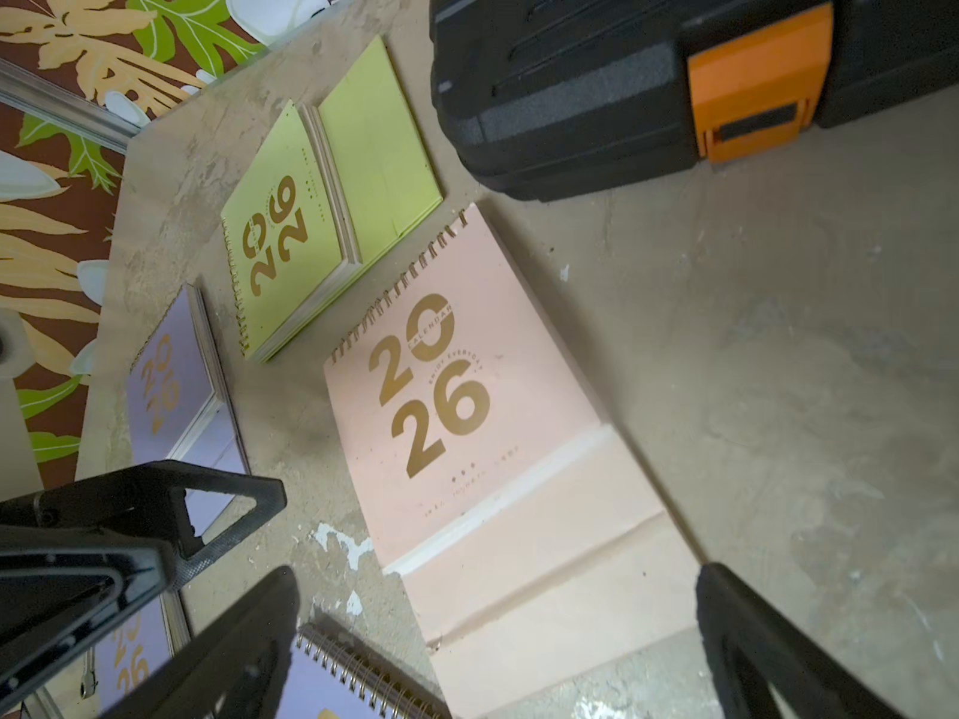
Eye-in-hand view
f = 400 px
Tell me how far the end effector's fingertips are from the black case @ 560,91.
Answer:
6 inches
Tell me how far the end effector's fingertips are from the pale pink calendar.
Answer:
5 inches
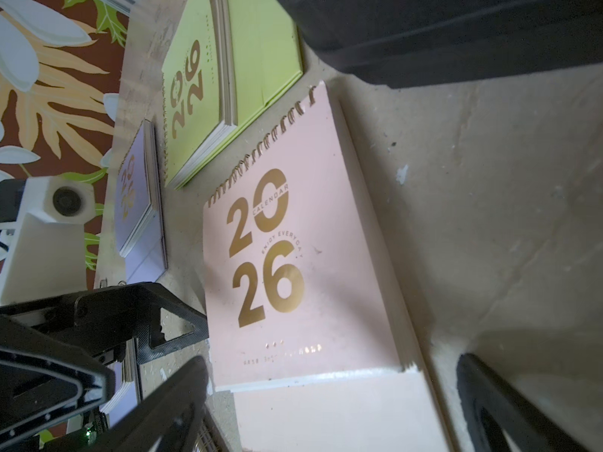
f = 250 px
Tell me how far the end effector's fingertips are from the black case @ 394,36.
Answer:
4 inches
